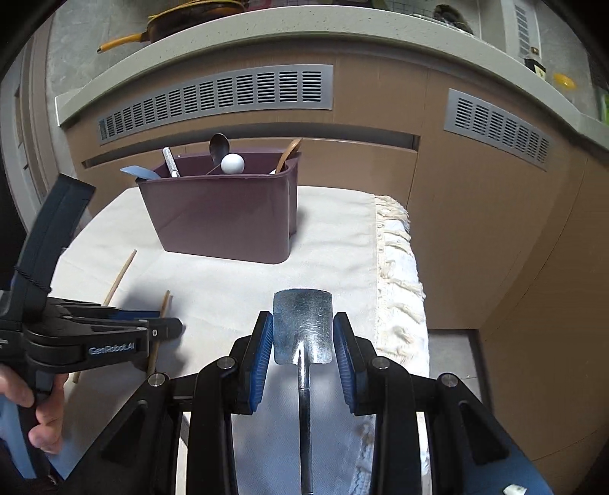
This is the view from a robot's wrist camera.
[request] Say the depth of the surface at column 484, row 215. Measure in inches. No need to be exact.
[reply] 15 in.
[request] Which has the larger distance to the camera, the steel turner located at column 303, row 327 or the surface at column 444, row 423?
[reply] The steel turner located at column 303, row 327.
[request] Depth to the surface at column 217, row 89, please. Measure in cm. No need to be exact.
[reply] 31 cm.
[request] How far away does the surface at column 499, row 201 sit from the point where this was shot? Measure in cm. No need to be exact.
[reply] 35 cm.
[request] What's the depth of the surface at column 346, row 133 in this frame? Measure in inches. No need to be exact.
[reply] 14 in.
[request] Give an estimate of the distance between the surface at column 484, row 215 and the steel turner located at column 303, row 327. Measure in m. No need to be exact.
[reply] 0.47 m.
